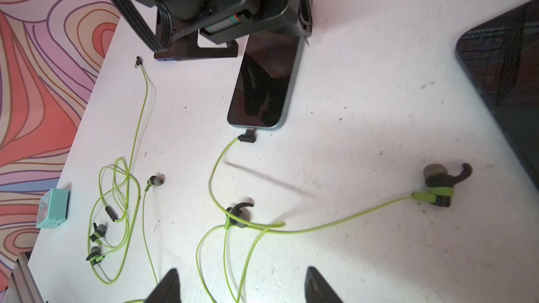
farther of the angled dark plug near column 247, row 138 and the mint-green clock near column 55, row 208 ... The mint-green clock
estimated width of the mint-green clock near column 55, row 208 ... 57 mm
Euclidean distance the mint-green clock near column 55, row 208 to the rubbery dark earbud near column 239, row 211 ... 414 mm
